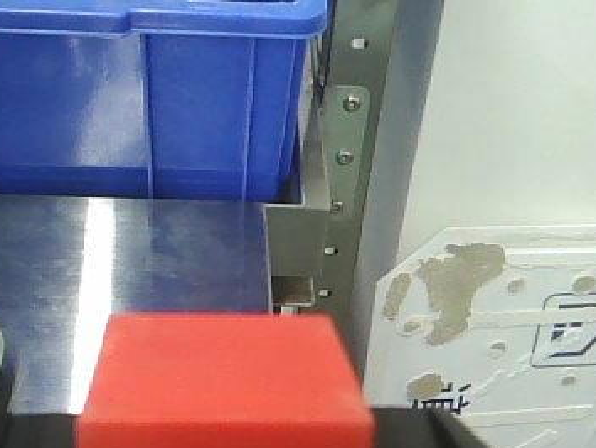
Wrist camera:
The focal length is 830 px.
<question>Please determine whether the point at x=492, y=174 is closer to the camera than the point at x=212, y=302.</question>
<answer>No.</answer>
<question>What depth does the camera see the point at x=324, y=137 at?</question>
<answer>~27.3 inches.</answer>
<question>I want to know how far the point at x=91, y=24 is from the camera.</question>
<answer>~18.4 inches.</answer>
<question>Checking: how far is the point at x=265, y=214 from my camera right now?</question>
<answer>~21.7 inches.</answer>
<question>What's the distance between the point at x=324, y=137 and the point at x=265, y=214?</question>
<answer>~6.4 inches.</answer>
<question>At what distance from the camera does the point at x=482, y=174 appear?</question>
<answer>~32.1 inches.</answer>
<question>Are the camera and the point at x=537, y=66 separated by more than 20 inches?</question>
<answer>Yes.</answer>
